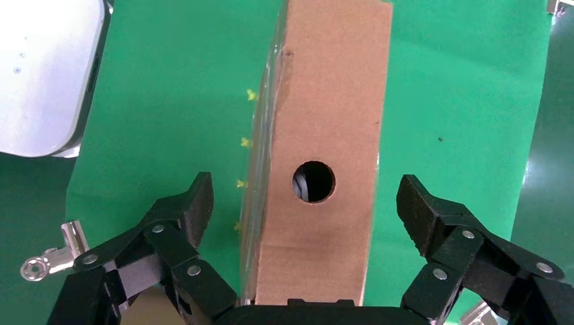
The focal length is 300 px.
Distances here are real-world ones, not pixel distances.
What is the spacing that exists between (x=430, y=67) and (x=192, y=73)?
31.2cm

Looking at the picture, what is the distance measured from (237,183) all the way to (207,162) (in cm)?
4.6

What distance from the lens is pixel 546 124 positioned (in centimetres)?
41.7

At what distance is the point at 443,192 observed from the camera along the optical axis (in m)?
0.392

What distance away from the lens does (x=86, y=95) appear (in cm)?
36.5

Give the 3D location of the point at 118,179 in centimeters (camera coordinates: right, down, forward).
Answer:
(-20.9, 1.6, 35.9)

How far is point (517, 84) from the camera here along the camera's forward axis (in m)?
0.405

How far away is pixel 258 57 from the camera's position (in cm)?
37.4

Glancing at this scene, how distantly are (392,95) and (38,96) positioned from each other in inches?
17.52

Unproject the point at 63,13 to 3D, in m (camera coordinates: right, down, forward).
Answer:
(-0.277, -0.187, 0.359)

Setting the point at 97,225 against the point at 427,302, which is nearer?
the point at 427,302

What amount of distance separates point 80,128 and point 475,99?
52.0cm

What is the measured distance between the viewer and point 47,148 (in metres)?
0.359

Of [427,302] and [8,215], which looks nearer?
[427,302]

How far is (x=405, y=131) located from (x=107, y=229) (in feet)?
1.302

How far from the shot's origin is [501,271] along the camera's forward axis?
94mm

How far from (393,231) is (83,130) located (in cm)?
42.2

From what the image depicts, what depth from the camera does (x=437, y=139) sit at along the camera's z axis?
39.4 cm

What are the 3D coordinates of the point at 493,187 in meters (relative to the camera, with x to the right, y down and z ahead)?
(0.279, 0.030, 0.399)

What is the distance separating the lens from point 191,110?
14.46 inches

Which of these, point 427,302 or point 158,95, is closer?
point 427,302
